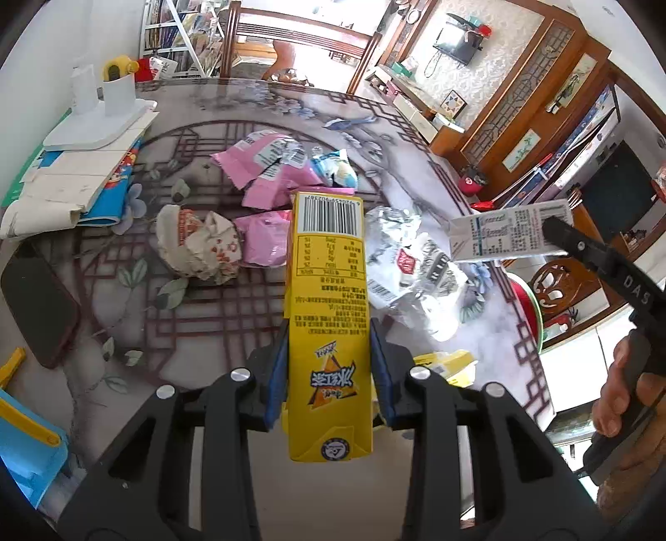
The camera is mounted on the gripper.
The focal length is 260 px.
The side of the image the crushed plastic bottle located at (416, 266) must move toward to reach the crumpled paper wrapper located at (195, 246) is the left.
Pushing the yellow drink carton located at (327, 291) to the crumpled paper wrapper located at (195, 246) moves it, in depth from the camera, farther
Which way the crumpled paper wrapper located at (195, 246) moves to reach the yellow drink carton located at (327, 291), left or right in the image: right.
